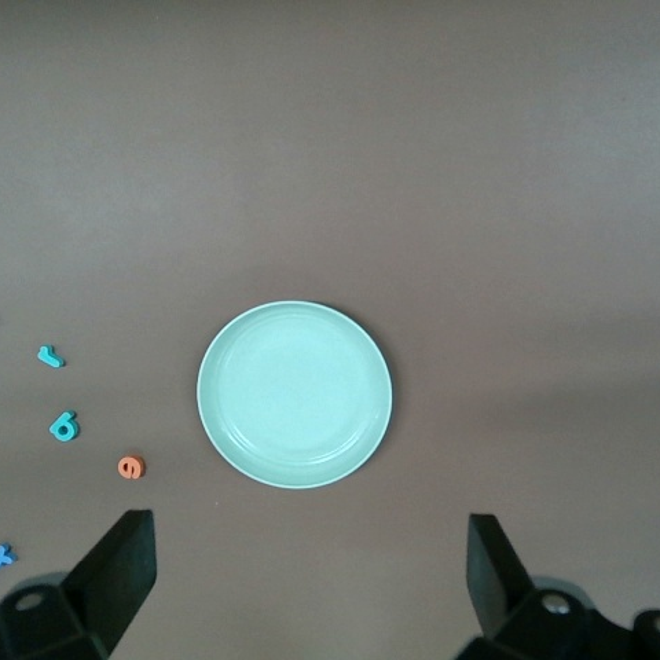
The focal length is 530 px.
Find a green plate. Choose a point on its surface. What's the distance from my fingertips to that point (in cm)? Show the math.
Where the fingertips would meet: at (316, 525), depth ~ 16.4 cm
Green plate: at (294, 378), depth ~ 55.8 cm
Forward = object depth - fingertip depth = 55.8 - 16.4 = 39.4 cm
Right of the fingertips ~ -4.8 cm
Down from the fingertips ~ -1.1 cm
Distance = sqrt(forward**2 + right**2 + down**2) = sqrt(39.4**2 + (-4.8)**2 + (-1.1)**2) = 39.7 cm
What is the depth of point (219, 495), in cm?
59.2
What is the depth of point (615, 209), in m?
0.52
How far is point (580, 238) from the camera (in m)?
0.52
